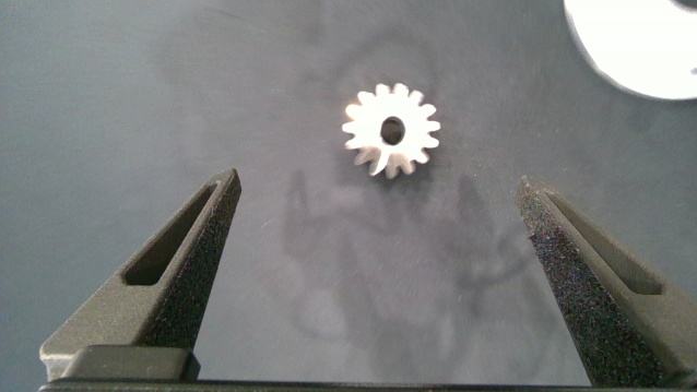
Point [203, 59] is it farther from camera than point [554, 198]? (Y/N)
Y.

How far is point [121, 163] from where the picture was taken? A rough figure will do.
About 24 centimeters.

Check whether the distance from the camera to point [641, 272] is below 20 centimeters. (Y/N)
Y.

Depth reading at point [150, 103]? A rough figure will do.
About 23 centimeters.

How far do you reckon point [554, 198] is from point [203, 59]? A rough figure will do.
About 21 centimeters.

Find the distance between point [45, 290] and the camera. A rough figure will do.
About 26 centimeters.

